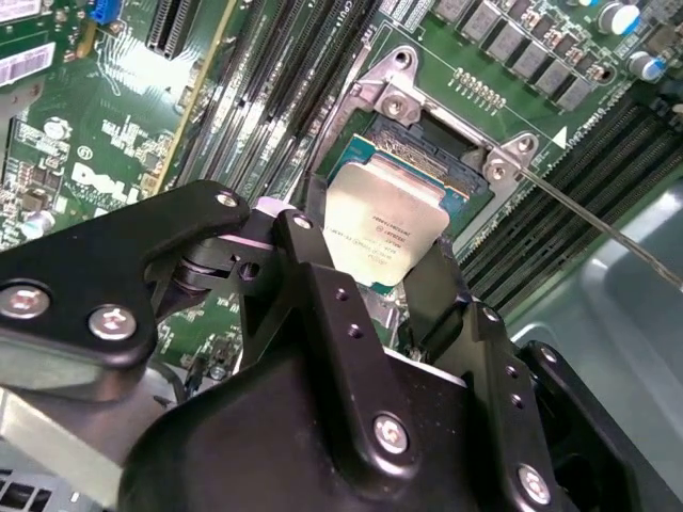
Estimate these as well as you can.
range to the surface at (61, 411) - 57 millimetres
camera depth of the cpu at (386, 220) - 146 millimetres
closer one (the surface at (564, 345), the surface at (587, 440)) - The surface at (587, 440)
